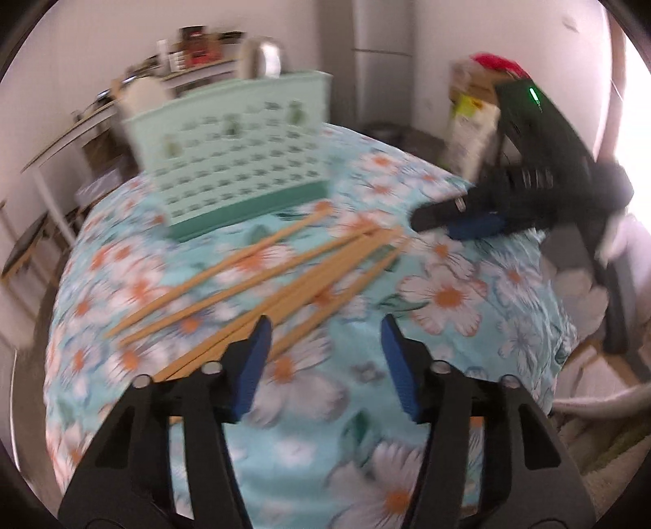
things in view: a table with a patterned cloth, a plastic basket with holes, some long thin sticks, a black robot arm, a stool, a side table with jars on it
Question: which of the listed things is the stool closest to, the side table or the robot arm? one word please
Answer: table

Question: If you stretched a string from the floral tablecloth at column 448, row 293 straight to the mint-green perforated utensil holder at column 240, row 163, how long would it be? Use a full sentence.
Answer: The floral tablecloth at column 448, row 293 and the mint-green perforated utensil holder at column 240, row 163 are 213 millimetres apart.

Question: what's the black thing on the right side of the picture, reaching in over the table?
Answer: it's another robot arm with a gripper and a small green light on it.

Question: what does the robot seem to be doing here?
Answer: it looks like it's picking up the wooden sticks, maybe to put them in the basket.

